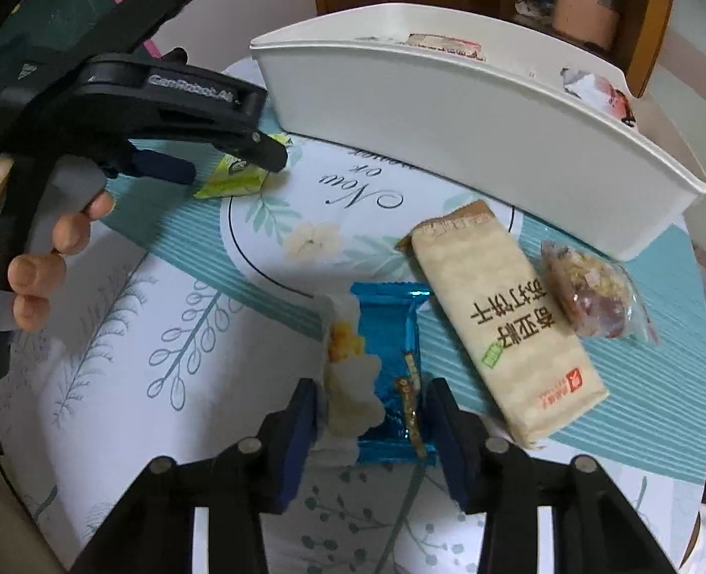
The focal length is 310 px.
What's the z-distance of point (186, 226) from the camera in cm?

19.2 cm

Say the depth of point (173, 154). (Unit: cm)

25.2 cm

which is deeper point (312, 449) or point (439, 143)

Point (439, 143)

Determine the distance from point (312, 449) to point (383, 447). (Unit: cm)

2.7 cm

